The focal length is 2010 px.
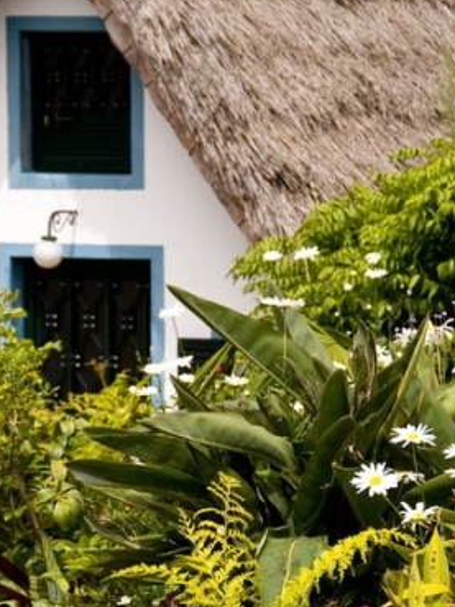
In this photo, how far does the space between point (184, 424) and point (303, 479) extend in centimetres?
39

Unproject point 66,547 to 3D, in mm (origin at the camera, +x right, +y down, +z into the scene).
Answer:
(-546, 827, 6858)

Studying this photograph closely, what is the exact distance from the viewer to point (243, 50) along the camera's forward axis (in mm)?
12695

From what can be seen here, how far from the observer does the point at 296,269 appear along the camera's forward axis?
33.9 feet

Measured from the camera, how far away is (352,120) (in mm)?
13218

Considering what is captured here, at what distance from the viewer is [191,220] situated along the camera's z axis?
42.0 feet

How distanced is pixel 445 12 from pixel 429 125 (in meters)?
2.83

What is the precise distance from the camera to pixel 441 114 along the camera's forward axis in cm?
1451

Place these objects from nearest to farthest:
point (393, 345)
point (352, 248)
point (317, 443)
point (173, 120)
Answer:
point (317, 443)
point (393, 345)
point (352, 248)
point (173, 120)

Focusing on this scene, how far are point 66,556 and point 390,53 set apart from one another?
8.51 m

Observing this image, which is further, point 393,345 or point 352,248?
point 352,248

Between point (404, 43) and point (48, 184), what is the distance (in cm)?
336

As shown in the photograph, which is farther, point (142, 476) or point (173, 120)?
point (173, 120)

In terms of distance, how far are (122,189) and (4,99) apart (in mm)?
1088

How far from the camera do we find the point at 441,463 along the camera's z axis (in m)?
5.79

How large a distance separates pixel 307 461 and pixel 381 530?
883 millimetres

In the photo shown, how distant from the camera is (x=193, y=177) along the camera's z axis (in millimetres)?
12778

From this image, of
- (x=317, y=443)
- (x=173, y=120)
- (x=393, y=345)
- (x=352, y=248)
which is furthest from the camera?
(x=173, y=120)

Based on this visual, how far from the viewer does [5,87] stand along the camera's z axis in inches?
528

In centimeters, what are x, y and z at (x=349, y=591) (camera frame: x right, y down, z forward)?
(34, 81, 572)

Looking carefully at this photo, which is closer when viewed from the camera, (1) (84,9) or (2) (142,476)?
(2) (142,476)

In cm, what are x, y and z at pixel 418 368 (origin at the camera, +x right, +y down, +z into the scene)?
(57, 19, 614)

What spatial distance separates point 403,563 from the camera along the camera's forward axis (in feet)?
18.6
